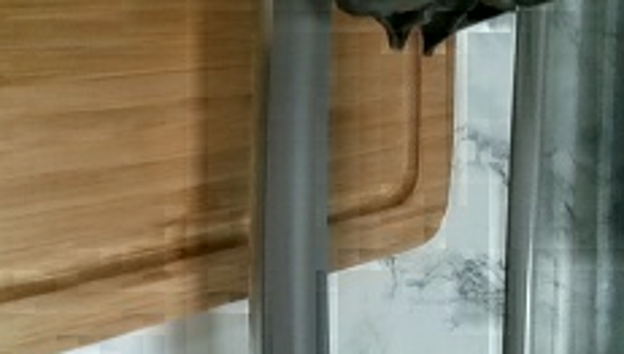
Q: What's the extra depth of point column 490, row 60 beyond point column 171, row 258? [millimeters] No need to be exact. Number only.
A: 99
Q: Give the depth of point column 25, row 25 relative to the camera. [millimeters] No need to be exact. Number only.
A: 185
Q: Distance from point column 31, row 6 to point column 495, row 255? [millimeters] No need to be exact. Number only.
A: 194
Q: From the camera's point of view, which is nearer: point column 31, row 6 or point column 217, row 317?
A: point column 31, row 6
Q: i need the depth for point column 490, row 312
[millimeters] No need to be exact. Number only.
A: 310
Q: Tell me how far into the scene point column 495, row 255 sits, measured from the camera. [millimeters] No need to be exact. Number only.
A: 311
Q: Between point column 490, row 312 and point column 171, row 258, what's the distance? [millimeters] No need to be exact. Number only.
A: 146
